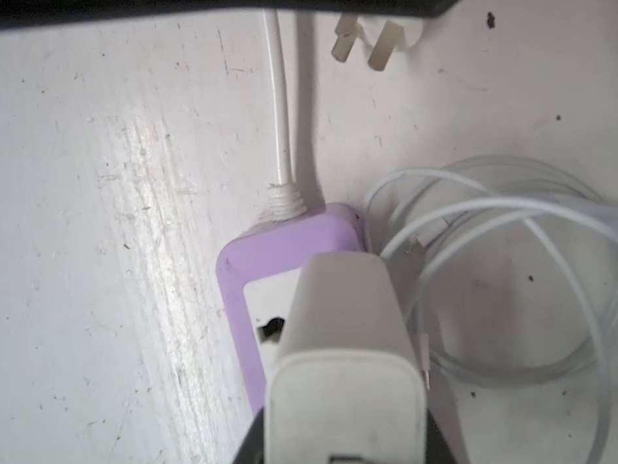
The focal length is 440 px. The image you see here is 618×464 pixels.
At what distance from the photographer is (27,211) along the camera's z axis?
0.191m

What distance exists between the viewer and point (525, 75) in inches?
6.21

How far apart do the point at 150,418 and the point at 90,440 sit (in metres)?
0.027

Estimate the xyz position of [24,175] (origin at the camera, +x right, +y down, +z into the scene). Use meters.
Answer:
(-0.115, -0.023, 0.189)

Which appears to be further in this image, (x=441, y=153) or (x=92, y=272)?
(x=92, y=272)

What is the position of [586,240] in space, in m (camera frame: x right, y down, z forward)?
(0.108, 0.003, 0.163)

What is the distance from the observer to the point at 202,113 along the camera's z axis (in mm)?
175

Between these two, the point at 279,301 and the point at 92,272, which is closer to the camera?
the point at 279,301

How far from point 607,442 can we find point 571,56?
14.1cm

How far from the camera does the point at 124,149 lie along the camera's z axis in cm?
18.2

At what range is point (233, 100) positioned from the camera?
0.568ft

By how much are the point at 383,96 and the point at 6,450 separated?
0.682ft

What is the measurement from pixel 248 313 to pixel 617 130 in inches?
5.91

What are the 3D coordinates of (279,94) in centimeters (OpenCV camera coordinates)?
(-1.1, -5.1, 16.9)

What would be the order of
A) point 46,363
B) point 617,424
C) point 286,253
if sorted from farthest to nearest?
1. point 46,363
2. point 617,424
3. point 286,253

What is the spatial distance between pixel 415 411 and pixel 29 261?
17.9 cm

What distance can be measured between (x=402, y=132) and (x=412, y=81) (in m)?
0.019

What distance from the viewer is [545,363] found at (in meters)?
0.172

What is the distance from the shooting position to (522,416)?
0.176 meters

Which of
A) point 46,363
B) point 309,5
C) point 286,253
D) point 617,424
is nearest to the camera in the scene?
point 309,5

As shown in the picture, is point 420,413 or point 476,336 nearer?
point 420,413

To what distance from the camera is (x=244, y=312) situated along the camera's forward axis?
15.3 cm

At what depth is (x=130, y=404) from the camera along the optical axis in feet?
0.644
